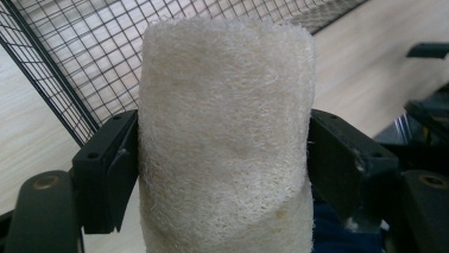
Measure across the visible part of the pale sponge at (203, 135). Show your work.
True size ~ 5.4 cm
Endpoints: (139, 135), (307, 135)
Size in the image = 307 - 139 = 168 px
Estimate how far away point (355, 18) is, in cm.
34.0
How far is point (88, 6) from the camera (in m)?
0.235
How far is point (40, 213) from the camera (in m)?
0.054
